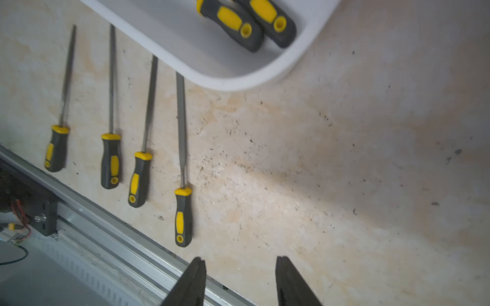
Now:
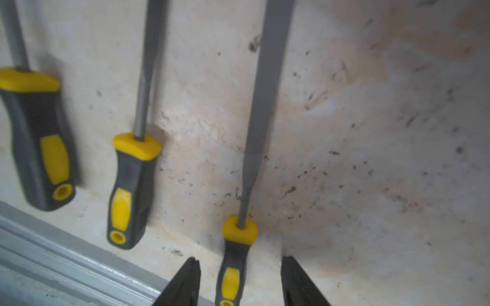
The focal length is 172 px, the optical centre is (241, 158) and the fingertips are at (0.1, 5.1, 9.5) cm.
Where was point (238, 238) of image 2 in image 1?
[182, 193]
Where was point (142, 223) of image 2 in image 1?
[143, 194]
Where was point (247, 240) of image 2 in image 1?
[186, 194]
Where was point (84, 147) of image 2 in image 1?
[125, 162]
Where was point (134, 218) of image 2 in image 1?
[140, 188]
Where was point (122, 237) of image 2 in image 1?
[134, 198]
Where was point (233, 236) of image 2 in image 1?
[179, 193]
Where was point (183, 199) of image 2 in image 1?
[161, 181]
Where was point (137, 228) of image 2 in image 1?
[141, 195]
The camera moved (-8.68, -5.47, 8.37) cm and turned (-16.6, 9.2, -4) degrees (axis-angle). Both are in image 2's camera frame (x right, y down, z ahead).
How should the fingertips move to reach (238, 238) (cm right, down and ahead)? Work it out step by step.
Same point in image 1: (182, 193)
Lens distortion: small
Without the rotation = (182, 193) rotated by (16.6, -9.2, 4) degrees = (149, 138)
Disparity in y = 138 - 238 = -100 px
Pixels from centre = 138 - 158 = -20 px
Depth = (focal length × move down - pixels from centre × move ahead) / disparity = (172 × (-5.47) - (-20) × 8.37) / (-100) = (-940.84 - (-167.4)) / (-100) = -773.44 / (-100) = 7.7 cm
Right of the camera ≈ -0.1 cm
Down from the camera ≈ 3.3 cm
From the fingertips = (right, down, depth) - fingertips = (-0.1, 3.3, 7.7) - (0.1, 5.1, 9.5) = (-0.2, -1.8, -1.8) cm
If I closed now, would that point be between the fingertips? no
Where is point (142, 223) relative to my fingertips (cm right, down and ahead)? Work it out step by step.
Same point in image 1: (143, 194)
Lens distortion: small
Without the rotation = (143, 194) rotated by (16.6, -9.2, 4) degrees = (103, 136)
Disparity in y = 136 - 223 = -87 px
Pixels from centre = 136 - 158 = -22 px
Depth = (focal length × move down - pixels from centre × move ahead) / disparity = (172 × (-5.47) - (-22) × 8.37) / (-87) = (-940.84 - (-184.14)) / (-87) = -756.7 / (-87) = 8.7 cm
Right of the camera ≈ -5.1 cm
Down from the camera ≈ 3.1 cm
From the fingertips = (right, down, depth) - fingertips = (-5.1, 3.1, 8.7) - (0.1, 5.1, 9.5) = (-5.2, -2.0, -0.8) cm
If I closed now, would that point be between the fingertips? no
